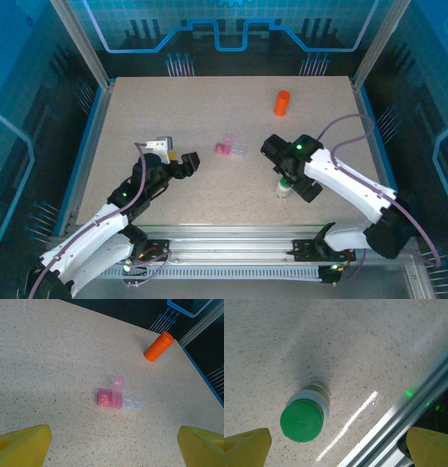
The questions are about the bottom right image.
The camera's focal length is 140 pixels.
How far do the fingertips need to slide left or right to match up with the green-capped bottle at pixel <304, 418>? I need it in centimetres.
left 3.1
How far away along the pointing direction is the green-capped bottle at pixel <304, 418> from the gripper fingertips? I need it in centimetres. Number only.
2.9
